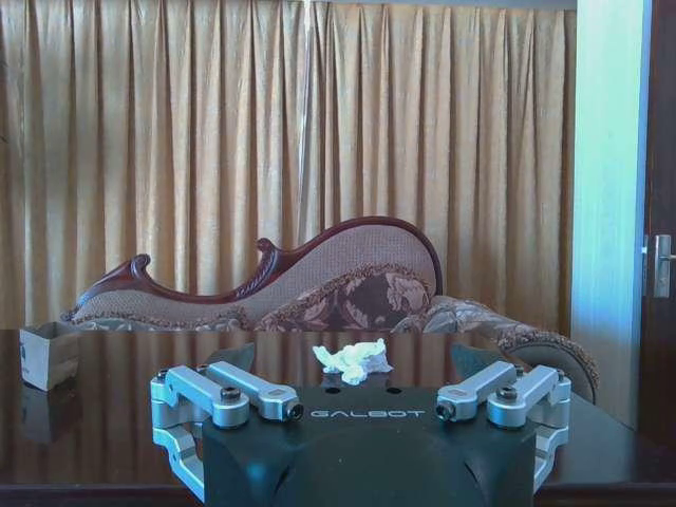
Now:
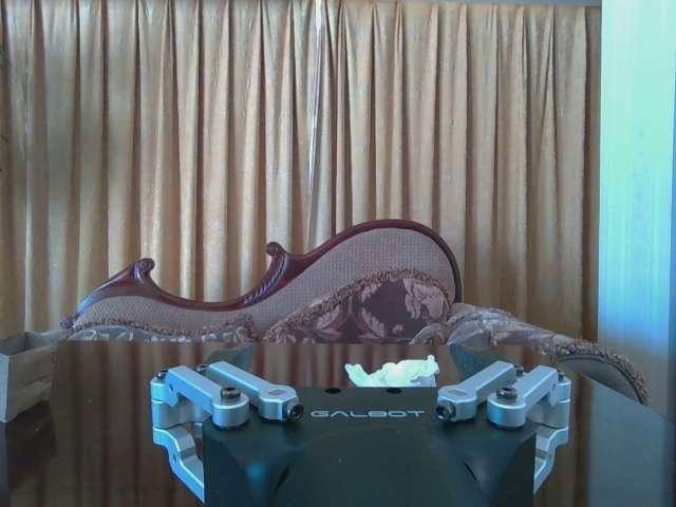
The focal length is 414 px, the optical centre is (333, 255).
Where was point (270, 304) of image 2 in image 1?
[261, 297]
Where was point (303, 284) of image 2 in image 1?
[292, 278]
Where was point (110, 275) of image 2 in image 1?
[107, 270]
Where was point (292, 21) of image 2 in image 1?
[281, 23]
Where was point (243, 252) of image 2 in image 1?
[235, 248]
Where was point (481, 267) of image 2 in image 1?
[463, 261]
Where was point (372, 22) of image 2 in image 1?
[359, 24]
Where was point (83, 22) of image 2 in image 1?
[77, 23]
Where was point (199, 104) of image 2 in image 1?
[191, 103]
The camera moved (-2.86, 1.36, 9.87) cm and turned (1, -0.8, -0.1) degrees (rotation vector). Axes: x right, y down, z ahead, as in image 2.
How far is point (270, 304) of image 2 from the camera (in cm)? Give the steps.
Match in image 1: (261, 297)
Lens distortion: small
Without the rotation = (261, 297) rotated by (-1, 0.8, 0.1) degrees = (267, 304)
Disparity in x = 267 − 270 = -3 px, too small to triangulate
Estimated depth ≈ 174.2 cm
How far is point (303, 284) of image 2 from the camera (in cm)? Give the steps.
Match in image 1: (292, 278)
Lens distortion: small
Without the rotation = (292, 278) rotated by (-1, 0.8, 0.1) degrees = (298, 285)
Disparity in x = 298 − 303 = -5 px, too small to triangulate
Estimated depth ≈ 174.3 cm
